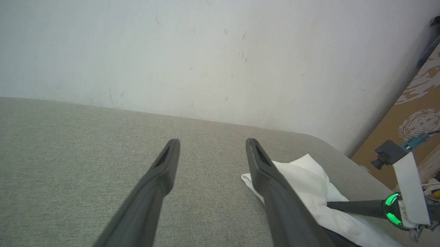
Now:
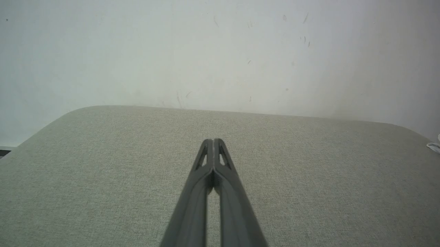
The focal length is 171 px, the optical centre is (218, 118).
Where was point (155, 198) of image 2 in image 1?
[55, 212]
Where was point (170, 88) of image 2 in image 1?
[100, 84]
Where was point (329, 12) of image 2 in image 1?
[265, 34]
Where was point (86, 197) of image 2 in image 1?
out of view
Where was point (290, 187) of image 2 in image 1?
[216, 191]
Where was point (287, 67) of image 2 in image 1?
[228, 77]
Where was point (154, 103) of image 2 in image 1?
[79, 100]
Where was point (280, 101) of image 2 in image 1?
[220, 109]
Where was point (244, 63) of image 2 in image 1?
[187, 68]
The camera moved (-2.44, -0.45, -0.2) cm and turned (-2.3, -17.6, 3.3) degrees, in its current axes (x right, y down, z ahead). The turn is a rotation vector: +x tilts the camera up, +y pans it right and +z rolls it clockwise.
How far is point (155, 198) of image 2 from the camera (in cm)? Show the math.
In image 1: (55, 212)
Lens distortion: too large to triangulate
Estimated depth ≈ 22.7 cm
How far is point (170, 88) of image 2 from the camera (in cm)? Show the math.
In image 1: (100, 84)
Lens distortion: small
Corrected for the turn = (100, 84) rotated by (2.3, 17.6, -3.3) degrees = (164, 87)
Shift in x = 164 − 170 = -6 px, too small to triangulate
Estimated depth ≈ 60.5 cm
